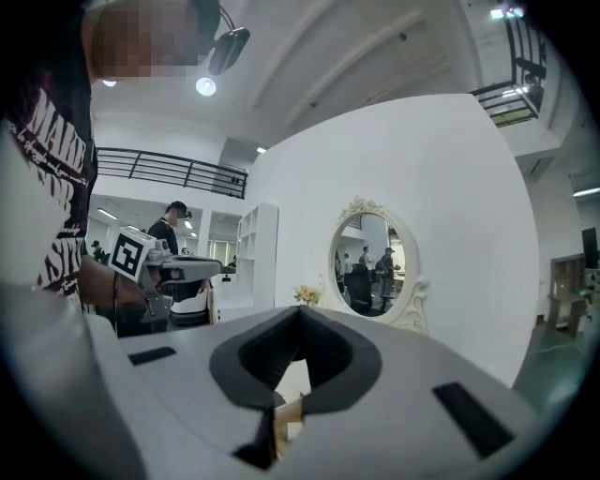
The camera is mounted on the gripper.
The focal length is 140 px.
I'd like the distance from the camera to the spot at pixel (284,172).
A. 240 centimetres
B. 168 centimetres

B

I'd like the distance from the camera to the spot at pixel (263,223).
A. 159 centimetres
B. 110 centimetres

A

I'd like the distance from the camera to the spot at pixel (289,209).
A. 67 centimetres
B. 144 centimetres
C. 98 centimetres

B

